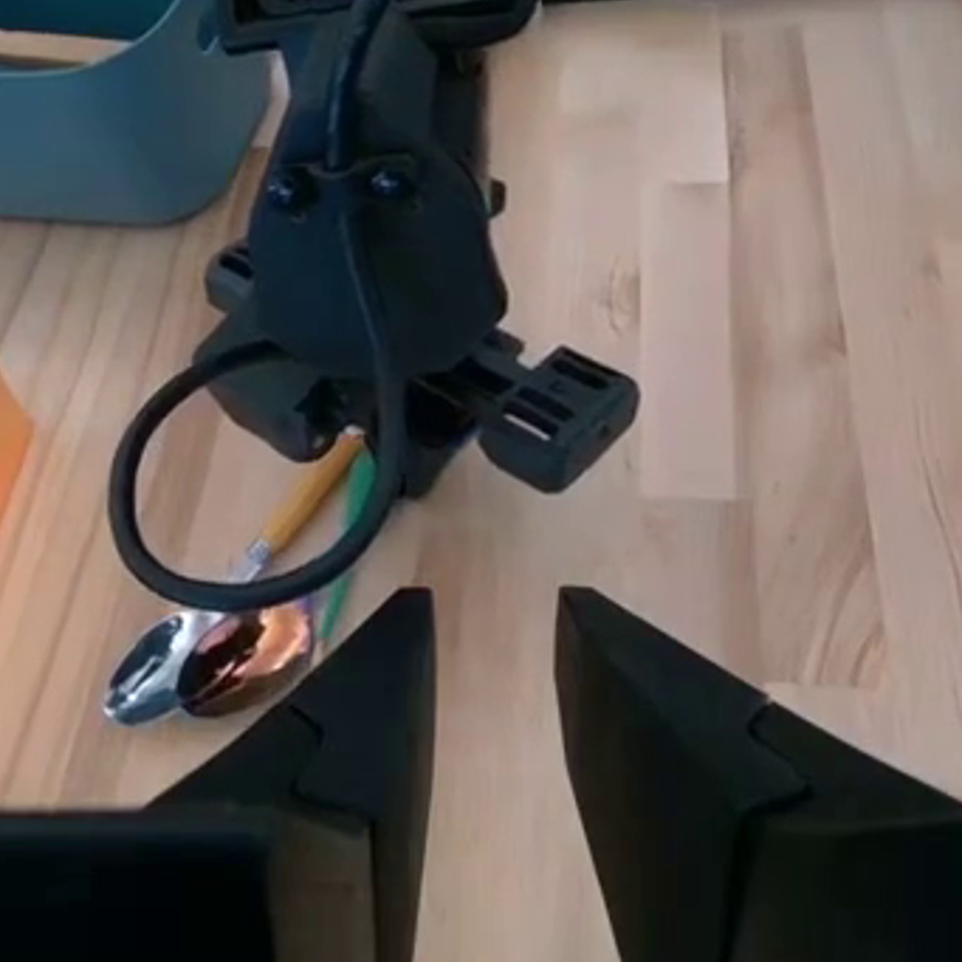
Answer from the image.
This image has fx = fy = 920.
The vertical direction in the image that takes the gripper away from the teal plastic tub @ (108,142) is down.
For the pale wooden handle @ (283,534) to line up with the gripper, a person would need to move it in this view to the right.
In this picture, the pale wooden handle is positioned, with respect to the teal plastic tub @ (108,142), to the right.
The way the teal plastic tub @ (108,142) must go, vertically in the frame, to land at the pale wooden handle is down.
